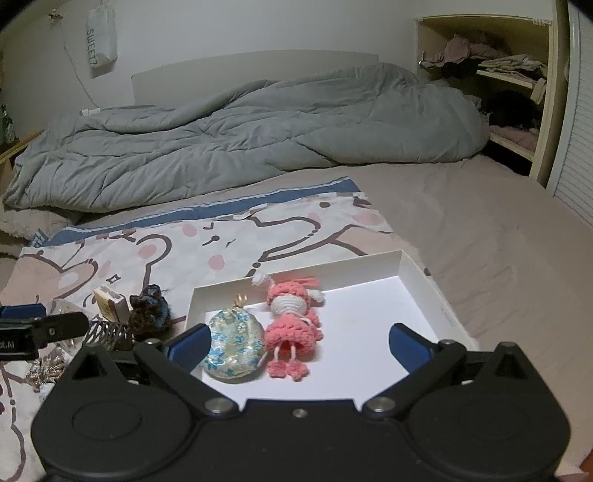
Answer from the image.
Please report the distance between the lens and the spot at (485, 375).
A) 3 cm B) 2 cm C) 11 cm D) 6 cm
D)
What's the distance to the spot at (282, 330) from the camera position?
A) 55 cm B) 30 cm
B)
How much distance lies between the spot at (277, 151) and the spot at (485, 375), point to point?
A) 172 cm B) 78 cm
B)
